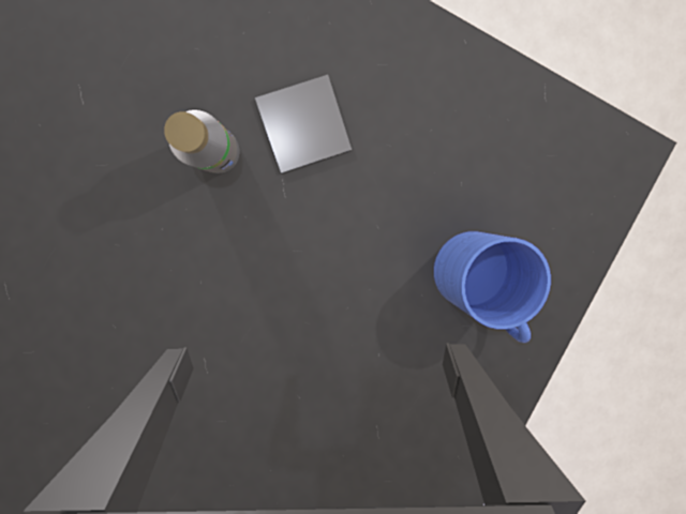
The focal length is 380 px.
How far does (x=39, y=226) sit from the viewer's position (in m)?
0.395

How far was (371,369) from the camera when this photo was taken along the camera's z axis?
45.2 centimetres

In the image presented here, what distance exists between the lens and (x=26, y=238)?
0.395m

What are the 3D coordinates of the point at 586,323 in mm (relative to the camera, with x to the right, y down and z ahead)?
(926, 254, 1443)

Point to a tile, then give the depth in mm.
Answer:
(303,123), 400 mm

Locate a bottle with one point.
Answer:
[202, 141]

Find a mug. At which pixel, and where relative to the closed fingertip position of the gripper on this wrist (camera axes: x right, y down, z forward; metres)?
(494,280), offset (0.188, -0.012, 0.297)

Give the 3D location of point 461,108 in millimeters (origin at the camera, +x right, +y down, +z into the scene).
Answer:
(130, -164, 419)

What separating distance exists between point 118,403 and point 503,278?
464 mm

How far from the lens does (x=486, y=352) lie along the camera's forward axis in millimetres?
463

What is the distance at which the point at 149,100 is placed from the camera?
15.26 inches

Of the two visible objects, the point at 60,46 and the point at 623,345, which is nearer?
the point at 60,46

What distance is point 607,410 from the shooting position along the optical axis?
4.938 ft

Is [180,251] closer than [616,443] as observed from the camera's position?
Yes

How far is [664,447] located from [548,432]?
1.701ft

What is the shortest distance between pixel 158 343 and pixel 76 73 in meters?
0.289

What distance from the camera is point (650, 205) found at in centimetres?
139.8

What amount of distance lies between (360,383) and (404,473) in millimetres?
135

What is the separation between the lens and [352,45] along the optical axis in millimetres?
399
